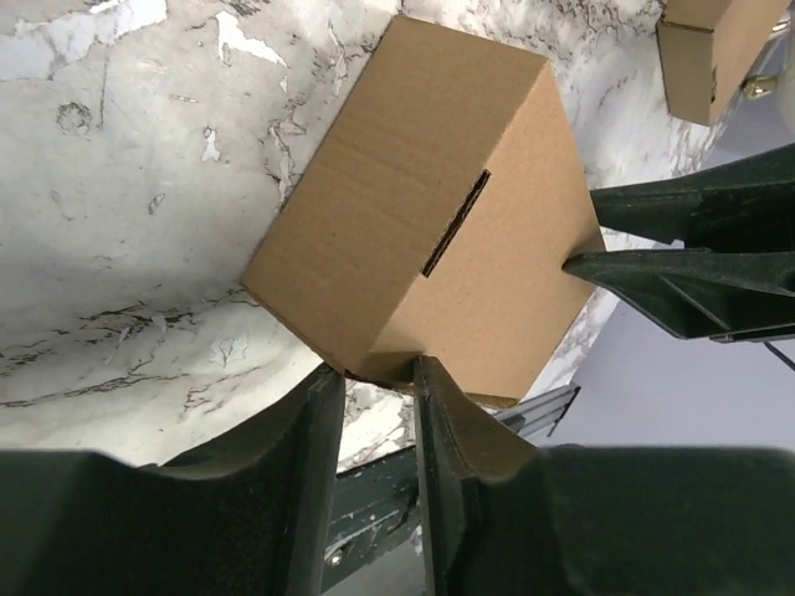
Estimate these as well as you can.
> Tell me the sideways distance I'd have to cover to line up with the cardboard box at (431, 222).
right by 1.5 centimeters
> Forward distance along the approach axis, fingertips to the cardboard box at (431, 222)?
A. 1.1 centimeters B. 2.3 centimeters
A.
